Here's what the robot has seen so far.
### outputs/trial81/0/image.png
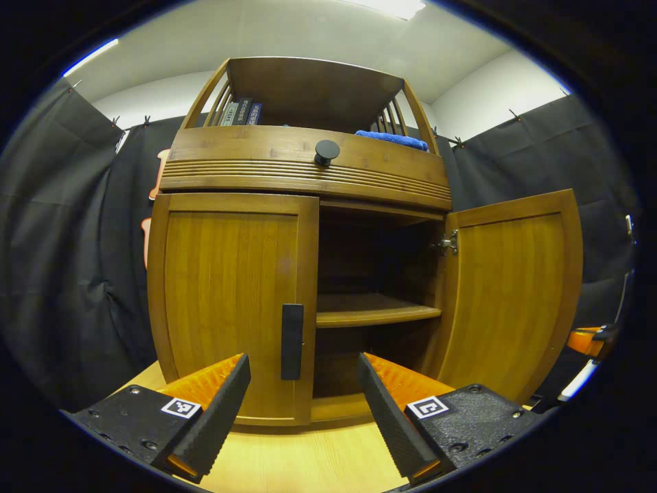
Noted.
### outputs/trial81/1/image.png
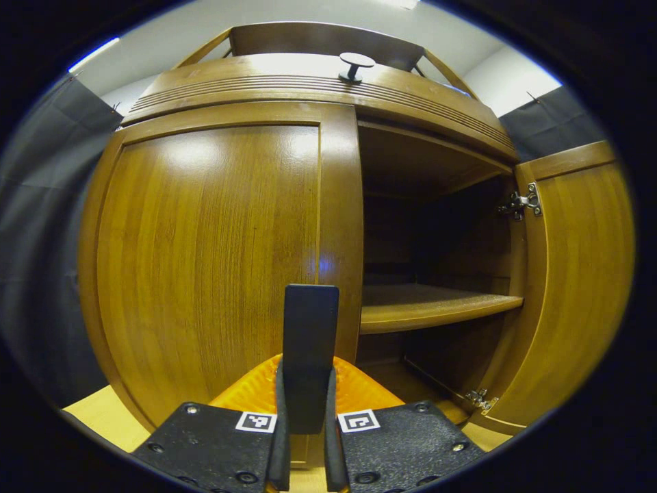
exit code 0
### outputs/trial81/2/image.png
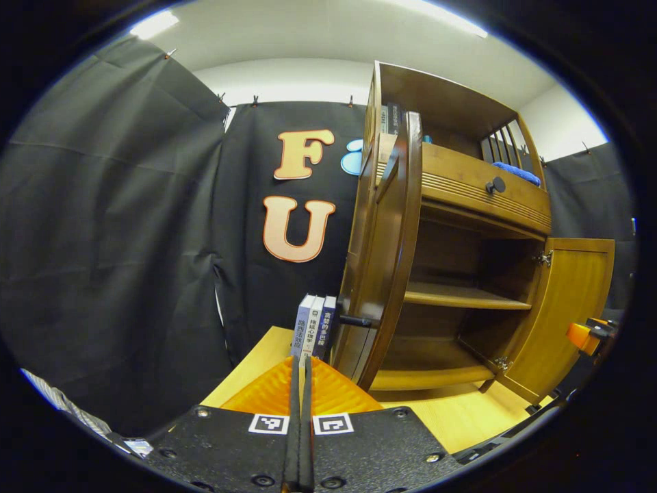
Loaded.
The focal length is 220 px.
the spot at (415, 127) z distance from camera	5.6 inches
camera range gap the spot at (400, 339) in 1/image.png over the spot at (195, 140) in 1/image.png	16.3 inches
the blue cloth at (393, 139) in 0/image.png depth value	17.0 inches
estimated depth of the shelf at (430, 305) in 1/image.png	9.7 inches
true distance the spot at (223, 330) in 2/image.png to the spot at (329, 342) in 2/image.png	25.8 inches
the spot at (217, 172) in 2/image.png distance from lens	36.7 inches
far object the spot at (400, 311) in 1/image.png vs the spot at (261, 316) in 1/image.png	The spot at (400, 311) in 1/image.png
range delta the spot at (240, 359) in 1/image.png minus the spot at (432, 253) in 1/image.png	-14.1 inches
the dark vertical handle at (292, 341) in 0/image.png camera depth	11.5 inches
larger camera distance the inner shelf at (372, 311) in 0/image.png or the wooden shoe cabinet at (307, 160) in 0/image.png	The inner shelf
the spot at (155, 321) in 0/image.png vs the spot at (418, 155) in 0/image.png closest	The spot at (155, 321) in 0/image.png
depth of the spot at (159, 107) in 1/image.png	5.5 inches
